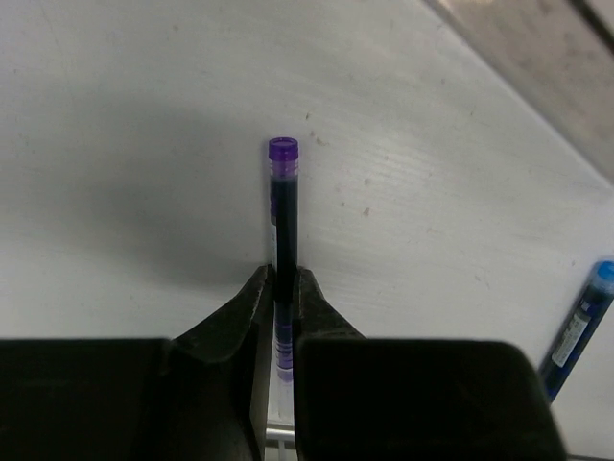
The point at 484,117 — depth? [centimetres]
12.2 centimetres.
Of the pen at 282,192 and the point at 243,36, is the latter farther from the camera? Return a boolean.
False
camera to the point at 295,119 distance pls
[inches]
4.7 inches.
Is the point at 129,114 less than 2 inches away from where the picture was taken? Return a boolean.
False
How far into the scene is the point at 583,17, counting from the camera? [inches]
4.2 inches.
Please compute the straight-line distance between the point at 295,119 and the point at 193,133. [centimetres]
3.3 centimetres.
